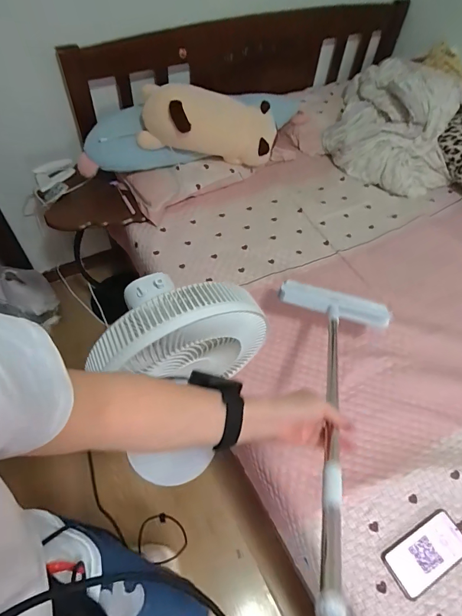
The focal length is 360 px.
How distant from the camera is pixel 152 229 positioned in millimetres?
1155

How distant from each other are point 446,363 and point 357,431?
1.010ft

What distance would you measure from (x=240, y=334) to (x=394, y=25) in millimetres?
1845

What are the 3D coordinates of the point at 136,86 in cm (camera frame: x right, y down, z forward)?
(-34.2, -79.6, 128.6)

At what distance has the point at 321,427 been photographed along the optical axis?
51.3 cm

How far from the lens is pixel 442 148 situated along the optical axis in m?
1.320

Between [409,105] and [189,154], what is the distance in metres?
0.789

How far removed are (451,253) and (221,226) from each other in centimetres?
72.8

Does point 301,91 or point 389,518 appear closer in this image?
point 389,518

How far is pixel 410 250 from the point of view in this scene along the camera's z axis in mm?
1176

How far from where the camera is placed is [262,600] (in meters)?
1.193

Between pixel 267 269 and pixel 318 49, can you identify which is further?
pixel 318 49

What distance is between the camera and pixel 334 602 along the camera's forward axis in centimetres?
30.6

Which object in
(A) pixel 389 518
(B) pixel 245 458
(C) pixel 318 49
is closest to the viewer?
(A) pixel 389 518

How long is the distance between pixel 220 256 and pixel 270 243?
0.578 ft

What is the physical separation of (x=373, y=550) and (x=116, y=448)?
1.964 ft

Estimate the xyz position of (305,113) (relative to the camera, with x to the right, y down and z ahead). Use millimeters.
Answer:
(313, -822, 1526)

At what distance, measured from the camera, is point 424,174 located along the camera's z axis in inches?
52.54

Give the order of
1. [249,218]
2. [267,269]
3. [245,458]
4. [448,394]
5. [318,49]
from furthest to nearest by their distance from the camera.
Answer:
[318,49], [249,218], [267,269], [245,458], [448,394]

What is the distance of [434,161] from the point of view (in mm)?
1350

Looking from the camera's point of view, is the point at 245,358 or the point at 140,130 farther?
the point at 140,130

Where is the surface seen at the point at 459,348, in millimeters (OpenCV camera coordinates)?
(592, 105, 948)

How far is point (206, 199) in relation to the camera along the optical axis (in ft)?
4.109
